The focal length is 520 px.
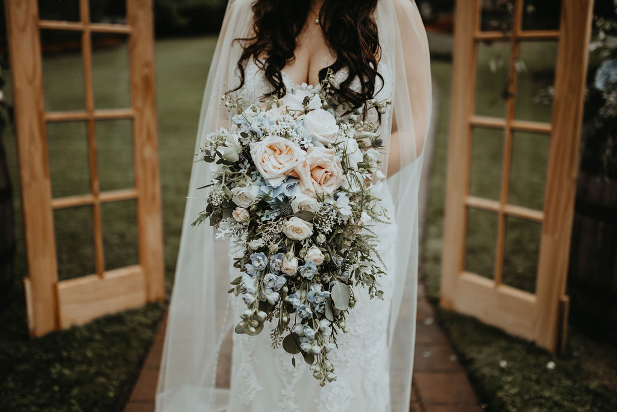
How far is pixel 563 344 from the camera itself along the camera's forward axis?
3.10m

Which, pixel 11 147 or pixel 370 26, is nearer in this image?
pixel 370 26

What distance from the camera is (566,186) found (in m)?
2.95

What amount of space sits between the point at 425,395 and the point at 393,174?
1.39 metres

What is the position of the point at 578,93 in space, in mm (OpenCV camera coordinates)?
(1462, -610, 2826)

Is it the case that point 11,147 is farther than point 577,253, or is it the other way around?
point 11,147

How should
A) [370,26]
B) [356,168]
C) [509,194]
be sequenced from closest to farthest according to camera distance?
1. [356,168]
2. [370,26]
3. [509,194]

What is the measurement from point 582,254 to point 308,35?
2.31 meters

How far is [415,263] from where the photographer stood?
2174mm

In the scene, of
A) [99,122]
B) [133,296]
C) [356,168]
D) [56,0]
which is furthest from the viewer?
[99,122]

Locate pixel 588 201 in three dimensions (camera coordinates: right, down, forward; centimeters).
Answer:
(170, -3, 317)

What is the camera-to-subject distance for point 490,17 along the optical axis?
3.42 metres

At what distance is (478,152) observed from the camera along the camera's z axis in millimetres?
8555

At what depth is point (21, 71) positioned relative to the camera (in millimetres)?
2910

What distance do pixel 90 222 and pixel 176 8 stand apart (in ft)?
21.9

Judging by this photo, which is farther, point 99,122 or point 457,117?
point 99,122

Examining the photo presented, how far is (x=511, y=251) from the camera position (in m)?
4.75

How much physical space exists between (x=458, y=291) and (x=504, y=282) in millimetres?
678

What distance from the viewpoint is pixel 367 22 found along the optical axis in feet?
6.26

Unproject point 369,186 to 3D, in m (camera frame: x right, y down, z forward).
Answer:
(0.19, -0.06, 1.61)

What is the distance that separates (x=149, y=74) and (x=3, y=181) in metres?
1.13

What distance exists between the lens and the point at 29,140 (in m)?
3.00

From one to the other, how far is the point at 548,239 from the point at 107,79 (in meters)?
3.70
